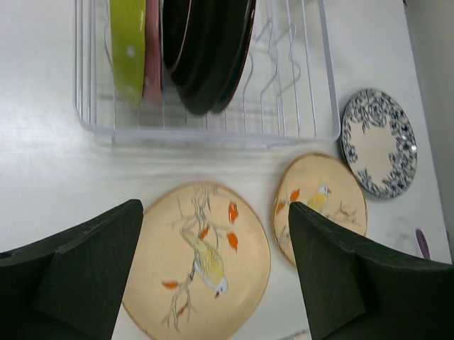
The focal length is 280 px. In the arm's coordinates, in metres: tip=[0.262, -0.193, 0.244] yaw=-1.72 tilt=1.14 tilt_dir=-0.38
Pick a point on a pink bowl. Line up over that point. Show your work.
Pink bowl: at (150, 64)
Spot straight below the gripper: (138, 219)
Offset right in the image ~ -0.026 m (measured parallel to the ground, though from here the point appears right of the landing spot)
Offset up in the image ~ 0.123 m
Image right, in the arm's axes = (cos(yaw), sin(yaw)) = (cos(-1.72), sin(-1.72)) = (-0.149, -0.989)
Image up, in the arm's axes = (-sin(yaw), cos(yaw)) = (0.989, -0.149)
Move = offset right * image right + offset up * image up = -0.026 * (-0.149, -0.989) + 0.123 * (0.989, -0.149) = (0.126, 0.007) m
Goal = tip + move = (0.262, -0.193) + (0.126, 0.007) = (0.388, -0.186) m
Distance to move = sqrt(0.126**2 + 0.007**2) = 0.126 m
Lined up before moving (within 0.02 m)? 0.126 >= 0.02, so no
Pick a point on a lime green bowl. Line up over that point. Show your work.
Lime green bowl: at (128, 42)
Spot straight below the gripper: (138, 219)
Offset right in the image ~ -0.046 m
Offset up in the image ~ 0.129 m
Image right, in the arm's axes = (cos(yaw), sin(yaw)) = (cos(-1.72), sin(-1.72)) = (-0.149, -0.989)
Image up, in the arm's axes = (-sin(yaw), cos(yaw)) = (0.989, -0.149)
Move = offset right * image right + offset up * image up = -0.046 * (-0.149, -0.989) + 0.129 * (0.989, -0.149) = (0.134, 0.026) m
Goal = tip + move = (0.262, -0.193) + (0.134, 0.026) = (0.396, -0.167) m
Distance to move = sqrt(0.134**2 + 0.026**2) = 0.136 m
Lined up before moving (within 0.02 m)? 0.136 >= 0.02, so no
